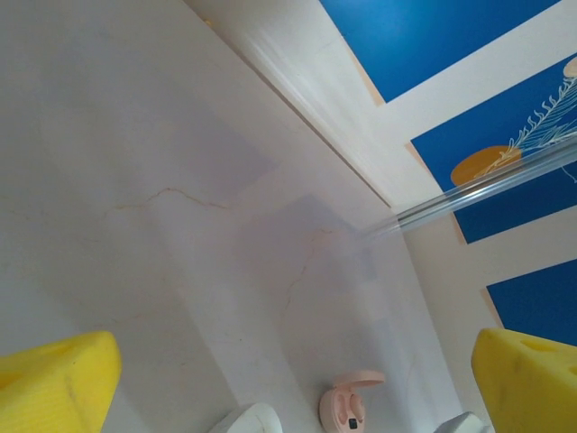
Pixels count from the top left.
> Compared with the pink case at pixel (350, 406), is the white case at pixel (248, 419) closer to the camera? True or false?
true
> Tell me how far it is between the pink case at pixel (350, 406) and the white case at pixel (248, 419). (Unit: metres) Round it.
Somewhere around 0.15 m.
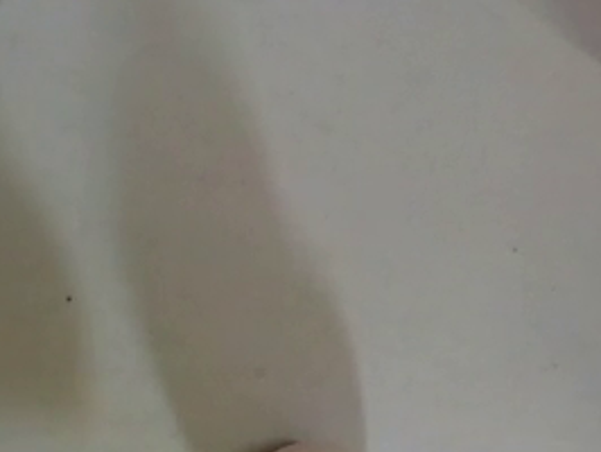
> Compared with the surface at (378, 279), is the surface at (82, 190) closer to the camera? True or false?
true
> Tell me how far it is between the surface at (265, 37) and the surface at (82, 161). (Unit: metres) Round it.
Somewhere around 0.02 m.
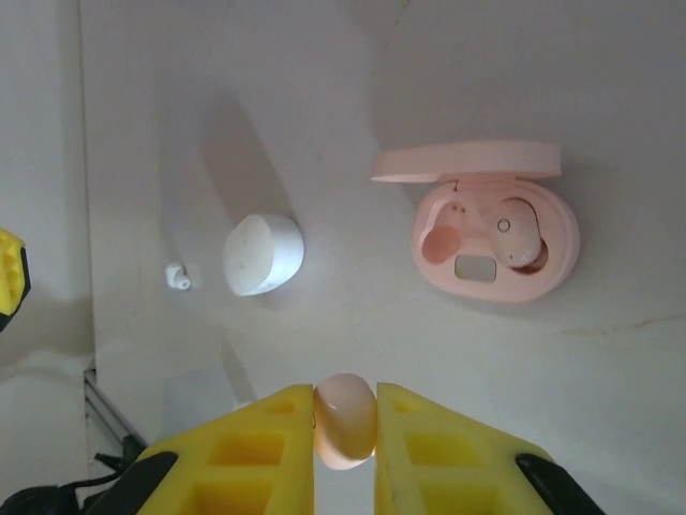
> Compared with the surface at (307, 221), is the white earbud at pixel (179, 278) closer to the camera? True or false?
false
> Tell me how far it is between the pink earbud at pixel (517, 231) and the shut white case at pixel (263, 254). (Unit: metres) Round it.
Somewhere around 0.14 m.
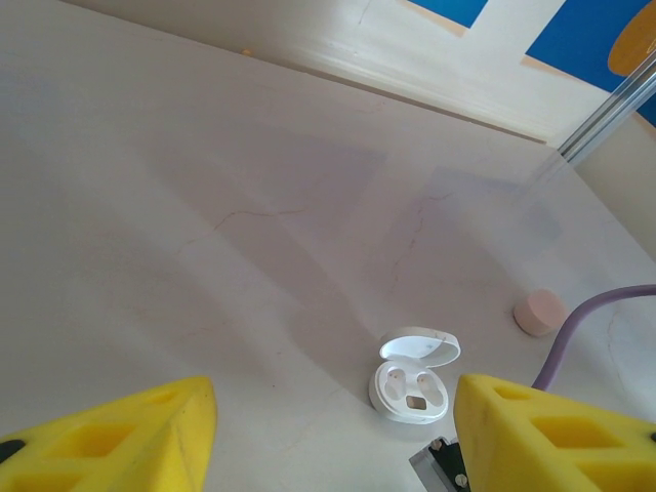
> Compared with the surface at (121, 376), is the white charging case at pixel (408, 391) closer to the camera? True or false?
false
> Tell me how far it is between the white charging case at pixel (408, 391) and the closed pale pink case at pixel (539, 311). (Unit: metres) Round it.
Somewhere around 0.19 m.
